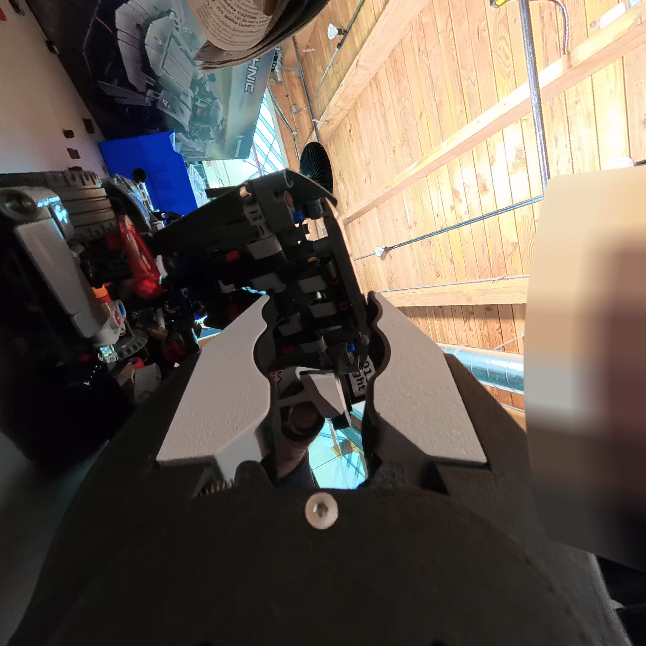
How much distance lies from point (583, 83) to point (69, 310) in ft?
8.635

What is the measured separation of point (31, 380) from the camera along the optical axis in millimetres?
99

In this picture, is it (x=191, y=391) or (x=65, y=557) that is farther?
(x=191, y=391)

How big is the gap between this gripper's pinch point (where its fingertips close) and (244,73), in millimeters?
458

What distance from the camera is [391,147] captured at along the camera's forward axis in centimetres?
306.0

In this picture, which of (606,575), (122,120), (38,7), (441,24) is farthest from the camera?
(441,24)

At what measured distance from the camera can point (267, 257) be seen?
0.131 meters

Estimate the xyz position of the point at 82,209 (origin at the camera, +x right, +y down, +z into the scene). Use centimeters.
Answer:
(-8.2, -3.9, 9.2)

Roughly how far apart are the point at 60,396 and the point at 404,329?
136 millimetres

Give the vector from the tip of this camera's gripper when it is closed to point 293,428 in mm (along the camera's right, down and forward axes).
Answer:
(-25, 105, 78)

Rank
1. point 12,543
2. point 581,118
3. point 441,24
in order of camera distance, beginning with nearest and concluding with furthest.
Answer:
point 12,543 → point 581,118 → point 441,24

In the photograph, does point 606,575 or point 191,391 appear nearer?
point 191,391

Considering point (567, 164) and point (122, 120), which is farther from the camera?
point (567, 164)

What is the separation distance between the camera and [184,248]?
0.128 meters

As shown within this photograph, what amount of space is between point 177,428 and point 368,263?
13.880ft

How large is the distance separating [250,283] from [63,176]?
0.075 m

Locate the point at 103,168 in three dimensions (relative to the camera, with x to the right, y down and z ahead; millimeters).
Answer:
(-292, -206, 361)

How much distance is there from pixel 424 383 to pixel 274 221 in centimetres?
9.0

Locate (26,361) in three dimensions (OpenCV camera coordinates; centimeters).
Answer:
(-10.7, 1.4, 9.8)

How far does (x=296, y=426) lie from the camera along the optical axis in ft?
0.750

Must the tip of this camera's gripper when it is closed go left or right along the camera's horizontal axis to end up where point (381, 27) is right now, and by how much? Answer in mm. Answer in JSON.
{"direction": "right", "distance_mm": 518}

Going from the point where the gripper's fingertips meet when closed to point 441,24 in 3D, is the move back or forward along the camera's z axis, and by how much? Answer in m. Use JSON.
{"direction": "forward", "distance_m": 2.056}

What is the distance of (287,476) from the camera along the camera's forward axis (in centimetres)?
27.4

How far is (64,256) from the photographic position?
77 mm

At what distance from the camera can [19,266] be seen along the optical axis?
0.071 meters

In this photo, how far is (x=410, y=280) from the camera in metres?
3.429

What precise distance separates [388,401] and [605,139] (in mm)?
2489
